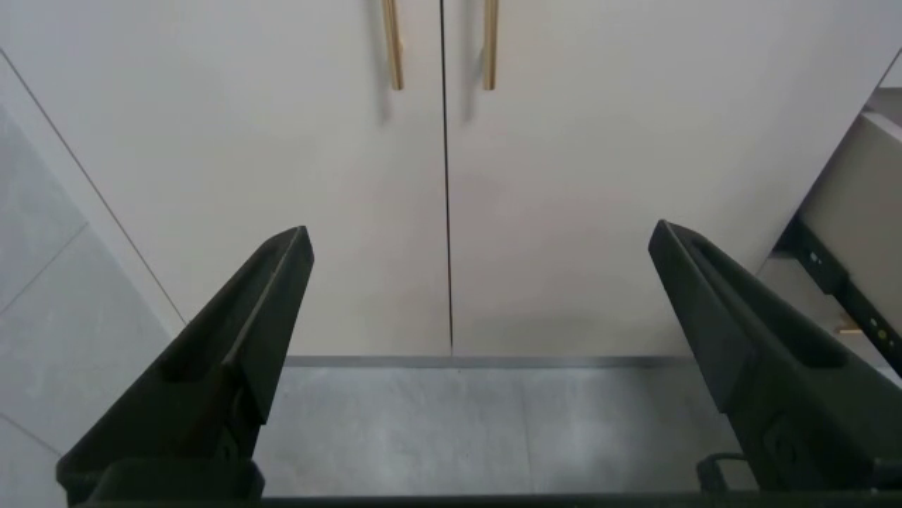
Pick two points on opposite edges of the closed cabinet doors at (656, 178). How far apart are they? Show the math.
Actual size ≈ 35.6 cm
Opposite edges: (450, 178), (815, 178)
Size in the image = 815 − 450 = 365 px
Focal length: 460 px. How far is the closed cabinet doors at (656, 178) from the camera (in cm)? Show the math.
Depth = focal length × actual size ÷ size in the image = 460 × 35.6 ÷ 365 = 44.9 cm
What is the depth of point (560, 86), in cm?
37.1
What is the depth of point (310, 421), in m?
0.69
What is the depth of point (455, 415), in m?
0.69
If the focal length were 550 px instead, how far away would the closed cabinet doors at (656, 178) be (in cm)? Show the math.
Depth = focal length × actual size ÷ size in the image = 550 × 35.6 ÷ 365 = 53.6 cm
